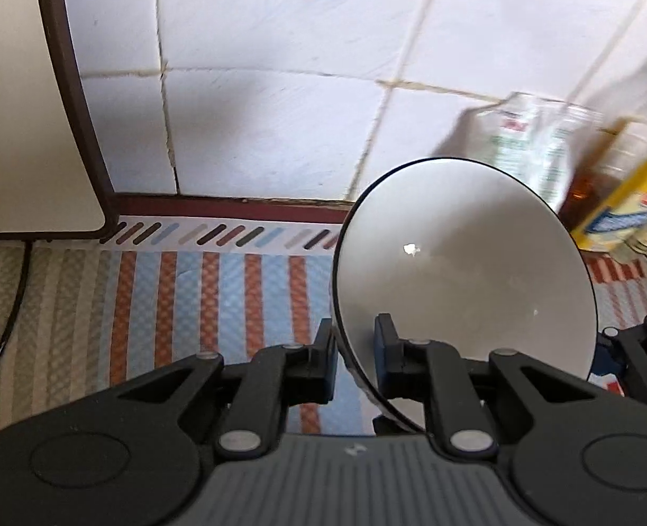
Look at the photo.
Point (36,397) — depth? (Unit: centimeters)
Seen from the camera, point (36,397) lies at a depth of 21.2 centimeters.
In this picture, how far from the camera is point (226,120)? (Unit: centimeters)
The range from the camera to point (226,120) is 25.6 centimeters.
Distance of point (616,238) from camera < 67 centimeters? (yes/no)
yes
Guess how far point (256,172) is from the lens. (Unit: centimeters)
Measured from the camera, point (256,172) is 30.4 centimeters away.
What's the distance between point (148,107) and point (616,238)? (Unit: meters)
Point (148,107) and point (616,238) are 0.422 meters apart.
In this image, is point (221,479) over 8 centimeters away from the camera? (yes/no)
no
